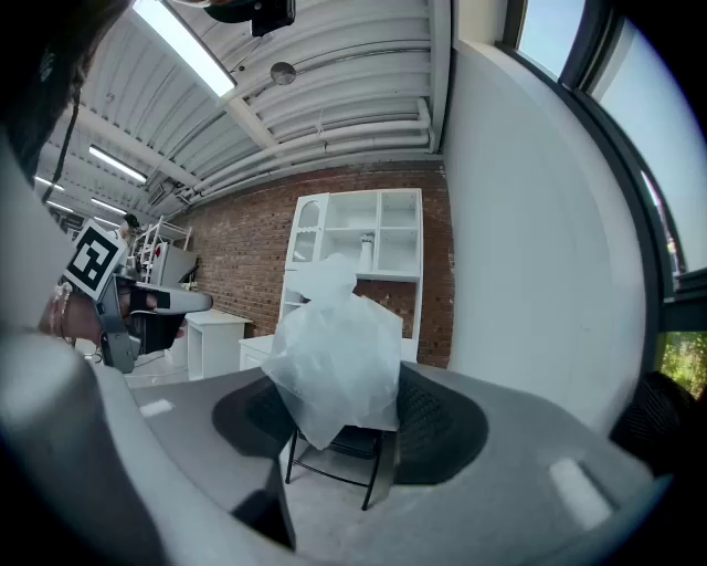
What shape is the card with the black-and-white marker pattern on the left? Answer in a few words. Square
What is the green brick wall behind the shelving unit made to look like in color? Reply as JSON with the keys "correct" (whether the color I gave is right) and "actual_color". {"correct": false, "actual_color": "reddish brown"}
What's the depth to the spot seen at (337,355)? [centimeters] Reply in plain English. Close to 7 centimeters.
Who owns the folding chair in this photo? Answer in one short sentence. The photo can't tell me who owns the chair.
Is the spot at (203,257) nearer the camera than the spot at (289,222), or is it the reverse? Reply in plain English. The nearer one is the spot at (289,222).
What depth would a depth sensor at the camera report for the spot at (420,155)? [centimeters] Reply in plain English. The depth is 139 centimeters.
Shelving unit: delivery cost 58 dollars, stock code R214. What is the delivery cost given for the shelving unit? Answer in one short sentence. The delivery cost is 58 dollars.
